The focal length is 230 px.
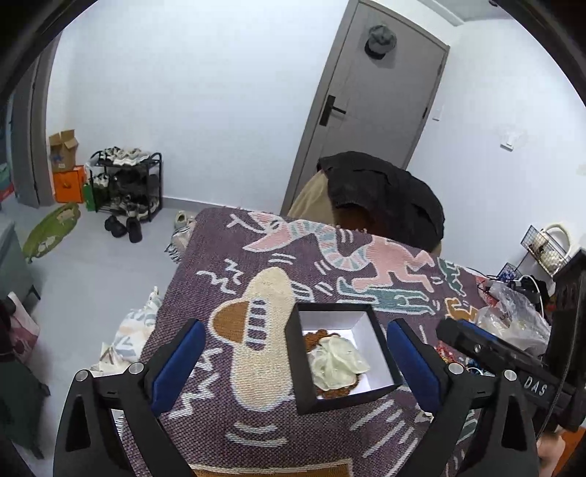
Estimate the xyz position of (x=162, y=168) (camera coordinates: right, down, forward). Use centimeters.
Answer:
(-104.2, -68.0, 145.8)

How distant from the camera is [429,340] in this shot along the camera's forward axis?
0.33 metres

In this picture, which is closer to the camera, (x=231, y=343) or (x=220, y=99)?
(x=231, y=343)

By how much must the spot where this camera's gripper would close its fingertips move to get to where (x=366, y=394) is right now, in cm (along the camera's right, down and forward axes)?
(7.1, 10.4, 5.5)

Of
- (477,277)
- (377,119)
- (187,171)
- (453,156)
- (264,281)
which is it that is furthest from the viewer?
(187,171)

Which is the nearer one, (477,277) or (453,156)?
(477,277)

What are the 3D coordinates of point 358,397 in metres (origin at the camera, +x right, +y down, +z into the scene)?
(0.061, 0.138, 0.183)

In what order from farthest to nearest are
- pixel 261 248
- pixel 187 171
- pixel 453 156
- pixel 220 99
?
pixel 187 171
pixel 220 99
pixel 453 156
pixel 261 248

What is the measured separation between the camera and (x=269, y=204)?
1.78 m

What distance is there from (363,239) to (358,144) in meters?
1.33

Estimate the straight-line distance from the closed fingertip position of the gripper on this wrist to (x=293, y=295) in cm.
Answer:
20.7

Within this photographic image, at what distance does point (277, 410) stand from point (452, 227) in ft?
4.50

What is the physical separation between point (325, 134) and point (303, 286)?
142.4 centimetres

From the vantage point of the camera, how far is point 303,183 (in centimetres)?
167.0

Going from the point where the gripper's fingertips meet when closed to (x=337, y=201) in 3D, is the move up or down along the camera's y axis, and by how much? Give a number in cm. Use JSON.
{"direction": "up", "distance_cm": 18.5}

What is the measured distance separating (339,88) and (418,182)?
1033 mm

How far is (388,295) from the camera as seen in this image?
397 millimetres

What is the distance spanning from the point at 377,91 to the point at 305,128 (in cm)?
61.4

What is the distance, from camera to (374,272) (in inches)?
17.41

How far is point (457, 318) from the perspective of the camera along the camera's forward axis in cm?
39.2

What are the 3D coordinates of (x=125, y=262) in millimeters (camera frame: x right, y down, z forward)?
(-1069, 45, 1130)

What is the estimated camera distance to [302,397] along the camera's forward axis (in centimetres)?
19.4

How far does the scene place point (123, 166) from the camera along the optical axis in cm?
117.3

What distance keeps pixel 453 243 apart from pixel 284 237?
116.0 centimetres

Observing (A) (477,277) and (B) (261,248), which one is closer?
(B) (261,248)

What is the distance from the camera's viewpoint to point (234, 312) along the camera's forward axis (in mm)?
283

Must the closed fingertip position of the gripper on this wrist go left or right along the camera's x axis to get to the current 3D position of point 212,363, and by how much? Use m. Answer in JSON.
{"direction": "left", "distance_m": 0.091}
